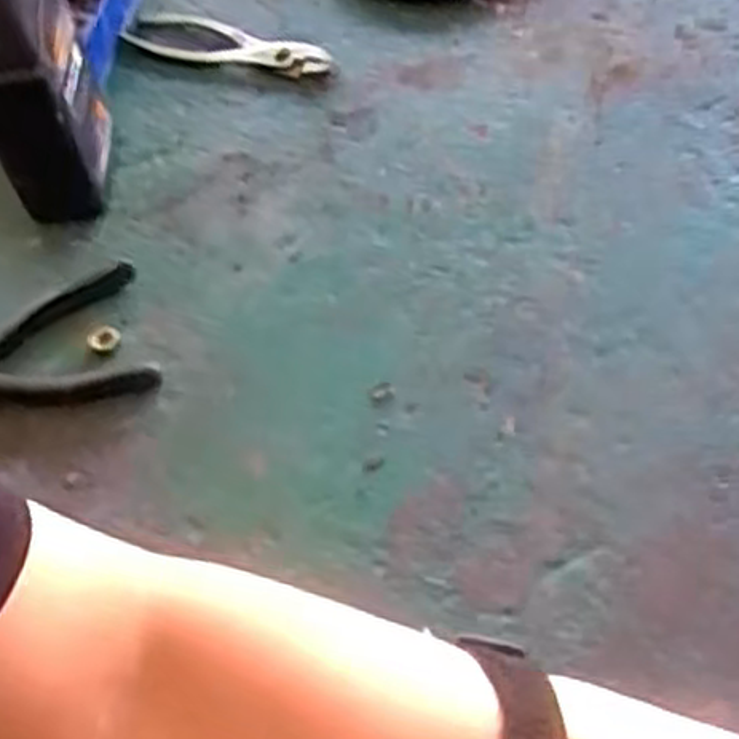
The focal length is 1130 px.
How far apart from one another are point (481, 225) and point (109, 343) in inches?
11.15

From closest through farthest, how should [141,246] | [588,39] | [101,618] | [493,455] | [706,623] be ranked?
[101,618]
[706,623]
[493,455]
[141,246]
[588,39]

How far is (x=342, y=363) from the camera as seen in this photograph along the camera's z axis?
31.27 inches

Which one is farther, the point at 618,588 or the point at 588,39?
the point at 588,39

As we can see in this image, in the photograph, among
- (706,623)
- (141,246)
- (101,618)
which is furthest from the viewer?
(141,246)

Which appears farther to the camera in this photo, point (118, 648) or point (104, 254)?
point (104, 254)

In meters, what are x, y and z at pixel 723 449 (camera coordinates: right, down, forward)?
(0.233, 0.053, 0.729)

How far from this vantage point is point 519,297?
82.2 cm

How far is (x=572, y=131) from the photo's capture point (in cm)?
90.2

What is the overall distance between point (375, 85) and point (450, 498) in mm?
389

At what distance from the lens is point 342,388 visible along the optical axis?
2.559 feet

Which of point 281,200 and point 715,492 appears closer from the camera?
point 715,492

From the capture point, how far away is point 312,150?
909 millimetres

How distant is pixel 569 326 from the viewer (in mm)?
800

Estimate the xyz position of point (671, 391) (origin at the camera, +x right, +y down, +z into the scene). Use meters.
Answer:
(0.205, 0.015, 0.756)

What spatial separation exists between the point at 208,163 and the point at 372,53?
0.600 ft

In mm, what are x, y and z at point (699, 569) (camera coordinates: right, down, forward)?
(200, 121, 672)

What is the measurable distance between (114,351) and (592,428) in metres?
0.335

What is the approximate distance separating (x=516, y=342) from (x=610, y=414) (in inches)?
3.46

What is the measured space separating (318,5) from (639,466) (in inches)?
20.24

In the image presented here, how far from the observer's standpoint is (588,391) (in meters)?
0.764

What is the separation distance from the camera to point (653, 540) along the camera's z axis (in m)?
0.693

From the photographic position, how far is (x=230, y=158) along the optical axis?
0.903m
